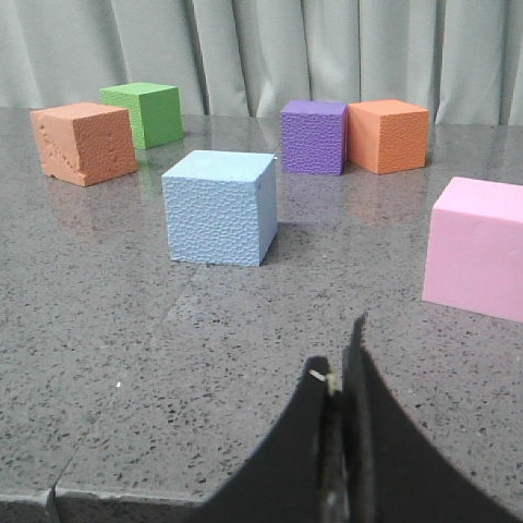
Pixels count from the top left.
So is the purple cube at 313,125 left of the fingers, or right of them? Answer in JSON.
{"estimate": "left"}
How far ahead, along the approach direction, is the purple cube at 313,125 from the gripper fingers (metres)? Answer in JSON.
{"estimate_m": 0.424}
